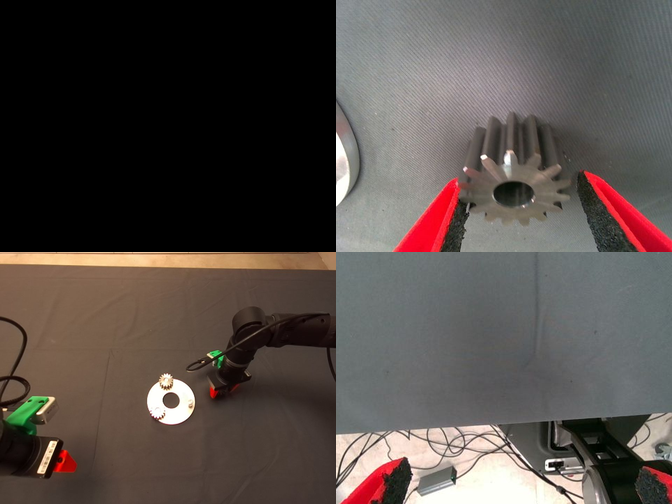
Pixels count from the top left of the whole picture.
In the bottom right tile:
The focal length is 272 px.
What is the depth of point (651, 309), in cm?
20.9
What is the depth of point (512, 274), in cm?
19.2
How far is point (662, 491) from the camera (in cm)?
8.4
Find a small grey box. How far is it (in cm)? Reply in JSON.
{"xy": [437, 481], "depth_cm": 139.8}
